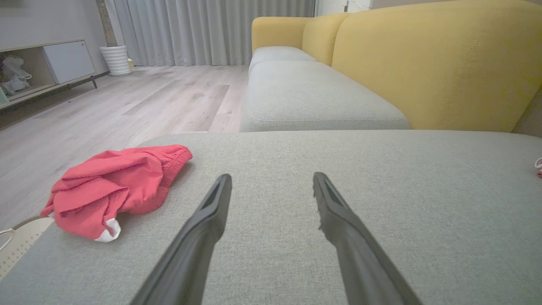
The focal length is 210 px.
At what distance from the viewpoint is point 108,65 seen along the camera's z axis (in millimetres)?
2760

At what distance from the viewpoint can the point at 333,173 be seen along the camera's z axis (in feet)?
1.068

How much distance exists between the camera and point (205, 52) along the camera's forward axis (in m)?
3.398

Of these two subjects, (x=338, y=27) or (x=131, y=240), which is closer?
(x=131, y=240)

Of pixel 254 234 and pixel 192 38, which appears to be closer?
pixel 254 234

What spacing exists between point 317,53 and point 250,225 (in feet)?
6.352

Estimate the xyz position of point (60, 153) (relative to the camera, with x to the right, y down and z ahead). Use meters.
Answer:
(-1.173, -0.047, 1.101)

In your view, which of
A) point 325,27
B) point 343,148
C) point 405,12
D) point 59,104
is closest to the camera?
point 343,148

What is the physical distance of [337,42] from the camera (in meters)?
1.412

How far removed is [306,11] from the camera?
3.178m

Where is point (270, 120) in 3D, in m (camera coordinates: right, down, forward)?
(-0.002, -0.127, 0.640)

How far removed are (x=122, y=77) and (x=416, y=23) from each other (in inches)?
127.62

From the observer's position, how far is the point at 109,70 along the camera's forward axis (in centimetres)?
277.4

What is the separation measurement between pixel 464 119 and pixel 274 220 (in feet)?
2.303

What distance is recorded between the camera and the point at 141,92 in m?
2.080

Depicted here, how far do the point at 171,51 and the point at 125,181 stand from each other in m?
3.892

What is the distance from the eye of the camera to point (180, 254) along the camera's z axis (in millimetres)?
63

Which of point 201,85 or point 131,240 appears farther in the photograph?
point 201,85

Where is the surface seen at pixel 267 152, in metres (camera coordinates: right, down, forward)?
(-0.006, -0.017, 0.387)

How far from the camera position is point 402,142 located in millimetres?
422

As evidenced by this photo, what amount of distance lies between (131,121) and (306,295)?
167.7 cm

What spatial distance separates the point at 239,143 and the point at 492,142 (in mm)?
556

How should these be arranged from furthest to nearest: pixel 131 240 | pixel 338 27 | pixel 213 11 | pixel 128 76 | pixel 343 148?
pixel 213 11 > pixel 128 76 > pixel 338 27 > pixel 343 148 > pixel 131 240
